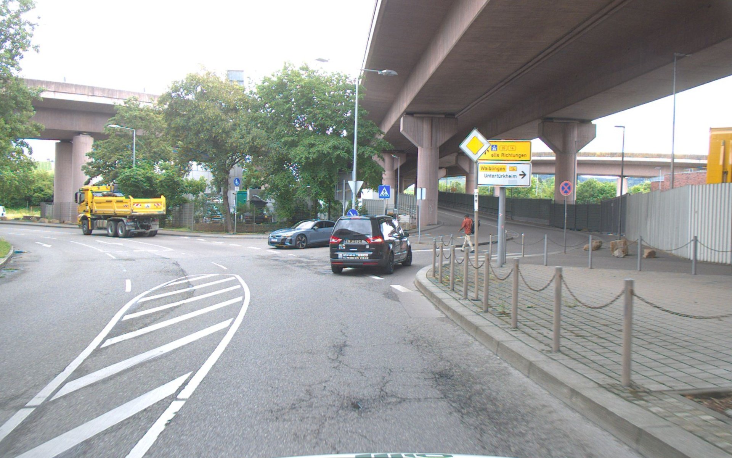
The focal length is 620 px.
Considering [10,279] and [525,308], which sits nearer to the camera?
[525,308]

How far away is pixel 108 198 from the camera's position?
44.3m

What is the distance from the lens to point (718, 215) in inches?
808

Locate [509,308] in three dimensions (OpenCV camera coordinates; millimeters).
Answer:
(2126, 1234, 9543)

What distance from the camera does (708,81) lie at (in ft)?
136

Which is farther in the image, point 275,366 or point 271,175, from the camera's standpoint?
point 271,175

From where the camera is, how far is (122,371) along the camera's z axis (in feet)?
21.5

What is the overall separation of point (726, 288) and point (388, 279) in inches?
323

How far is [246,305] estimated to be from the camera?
11989 millimetres

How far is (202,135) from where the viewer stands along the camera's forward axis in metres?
43.6

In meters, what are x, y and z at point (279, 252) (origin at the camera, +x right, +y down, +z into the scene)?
(-4.35, 1.23, 28.85)

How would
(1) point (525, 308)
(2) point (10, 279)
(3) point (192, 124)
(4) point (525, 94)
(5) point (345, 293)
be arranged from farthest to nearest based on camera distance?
(4) point (525, 94), (3) point (192, 124), (2) point (10, 279), (5) point (345, 293), (1) point (525, 308)

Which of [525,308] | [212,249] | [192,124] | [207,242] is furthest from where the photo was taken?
[192,124]

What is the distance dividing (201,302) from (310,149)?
3243 cm

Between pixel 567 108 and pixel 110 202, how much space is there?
37.9 metres

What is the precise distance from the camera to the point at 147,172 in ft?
179

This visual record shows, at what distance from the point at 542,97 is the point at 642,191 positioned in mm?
30389

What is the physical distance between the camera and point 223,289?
14918 mm

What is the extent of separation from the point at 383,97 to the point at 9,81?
37.7m

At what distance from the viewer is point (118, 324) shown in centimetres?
971

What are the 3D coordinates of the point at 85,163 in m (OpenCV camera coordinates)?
(-30.05, -6.18, 64.50)

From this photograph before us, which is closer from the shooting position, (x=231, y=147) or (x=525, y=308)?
(x=525, y=308)

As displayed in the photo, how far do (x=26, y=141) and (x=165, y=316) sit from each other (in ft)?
106
